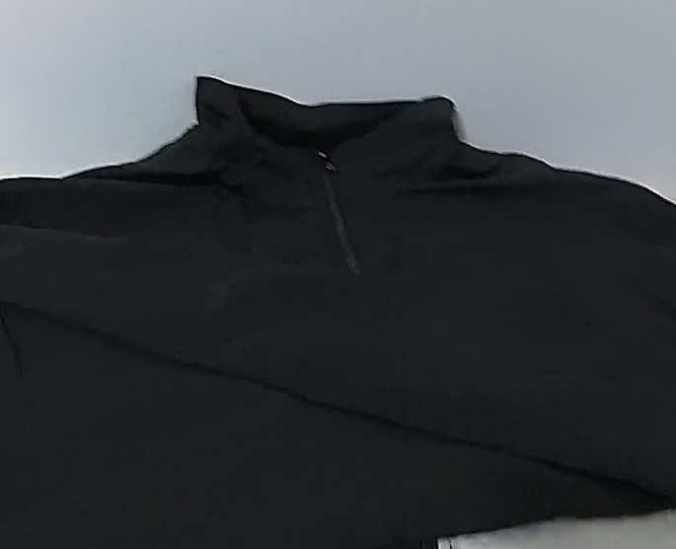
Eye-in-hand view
How far does the camera sit from the black quarter-zip pullover at (301, 355)? I need it in m. Format: JSON -> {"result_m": 0.31}
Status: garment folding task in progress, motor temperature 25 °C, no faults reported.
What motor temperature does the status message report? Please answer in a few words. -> 25 °C
From the spot at (488, 367), how far is the spot at (430, 10)? I need it in m. Format: JSON -> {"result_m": 0.28}
How much distance lies between the black quarter-zip pullover at (301, 355) and the spot at (489, 420), point to point? I need it in m. Format: JSON -> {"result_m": 0.10}
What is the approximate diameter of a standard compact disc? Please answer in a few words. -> About 12 centimetres
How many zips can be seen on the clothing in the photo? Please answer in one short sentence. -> There is one zip visible.
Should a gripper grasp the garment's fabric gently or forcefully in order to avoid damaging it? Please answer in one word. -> Gently
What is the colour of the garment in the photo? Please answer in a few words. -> Black
